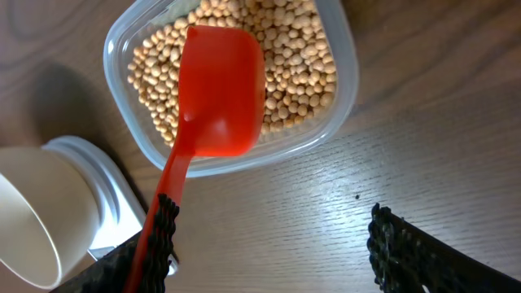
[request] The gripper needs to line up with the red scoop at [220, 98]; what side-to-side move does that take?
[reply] left: 19 millimeters
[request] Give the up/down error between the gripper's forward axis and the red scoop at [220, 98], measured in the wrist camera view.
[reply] up: 39 millimeters
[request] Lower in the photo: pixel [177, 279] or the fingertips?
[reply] pixel [177, 279]
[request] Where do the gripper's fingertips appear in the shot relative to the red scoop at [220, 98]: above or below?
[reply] below
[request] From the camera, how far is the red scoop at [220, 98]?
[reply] around 128 millimeters
